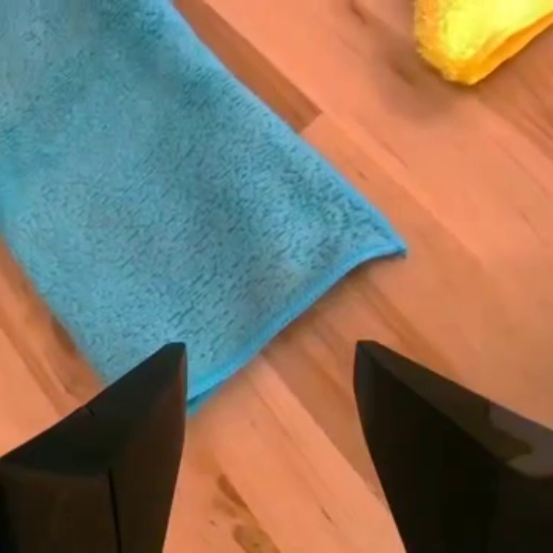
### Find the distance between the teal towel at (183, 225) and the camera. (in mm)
225 mm

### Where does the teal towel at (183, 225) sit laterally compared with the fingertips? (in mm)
left: 32 mm

